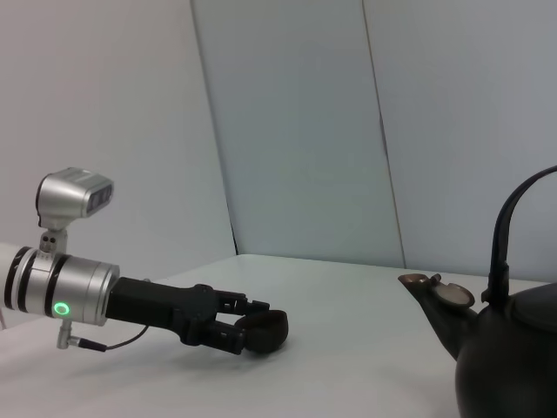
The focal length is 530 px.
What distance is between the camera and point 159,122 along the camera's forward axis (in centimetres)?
88.8

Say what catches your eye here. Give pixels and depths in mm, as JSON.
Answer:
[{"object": "dark cup", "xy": [264, 332], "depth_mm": 488}]

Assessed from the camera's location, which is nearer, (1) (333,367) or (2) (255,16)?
(1) (333,367)

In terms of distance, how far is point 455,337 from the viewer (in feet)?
1.01

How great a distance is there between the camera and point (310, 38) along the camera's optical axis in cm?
73.7

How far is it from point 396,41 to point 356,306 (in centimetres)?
31.8

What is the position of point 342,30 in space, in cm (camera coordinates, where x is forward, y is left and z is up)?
(69.2, -7.6, 23.4)

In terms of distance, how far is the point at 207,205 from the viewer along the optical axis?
0.95m

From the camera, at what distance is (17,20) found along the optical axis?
739mm

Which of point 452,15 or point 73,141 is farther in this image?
point 73,141

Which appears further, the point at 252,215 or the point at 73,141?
the point at 252,215

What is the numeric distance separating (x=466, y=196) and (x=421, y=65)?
16.1cm

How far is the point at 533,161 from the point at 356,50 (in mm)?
263

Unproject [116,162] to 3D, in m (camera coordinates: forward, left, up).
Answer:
(0.838, 0.266, 0.076)

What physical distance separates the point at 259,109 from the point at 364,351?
0.50 m

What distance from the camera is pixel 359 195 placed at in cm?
74.0

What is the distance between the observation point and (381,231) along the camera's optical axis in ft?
2.39

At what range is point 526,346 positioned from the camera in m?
0.25
